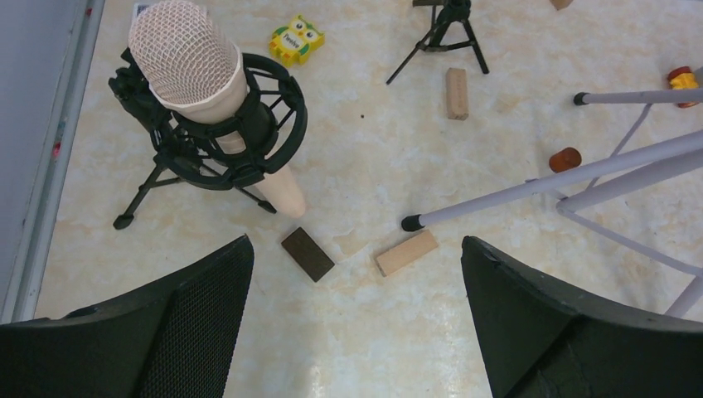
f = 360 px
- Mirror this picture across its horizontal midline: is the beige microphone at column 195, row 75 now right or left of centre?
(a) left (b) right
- (a) left
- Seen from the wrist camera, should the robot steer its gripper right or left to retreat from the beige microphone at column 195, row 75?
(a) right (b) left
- (a) right
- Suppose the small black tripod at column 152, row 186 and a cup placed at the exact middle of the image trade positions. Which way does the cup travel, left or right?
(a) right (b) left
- (b) left
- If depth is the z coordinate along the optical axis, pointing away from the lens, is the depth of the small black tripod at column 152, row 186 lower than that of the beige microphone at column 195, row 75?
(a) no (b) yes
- (a) no
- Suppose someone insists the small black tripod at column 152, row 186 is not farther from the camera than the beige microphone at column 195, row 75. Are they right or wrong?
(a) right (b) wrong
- (b) wrong
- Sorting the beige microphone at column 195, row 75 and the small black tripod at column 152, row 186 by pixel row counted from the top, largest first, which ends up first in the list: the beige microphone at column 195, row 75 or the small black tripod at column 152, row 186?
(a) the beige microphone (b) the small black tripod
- (b) the small black tripod
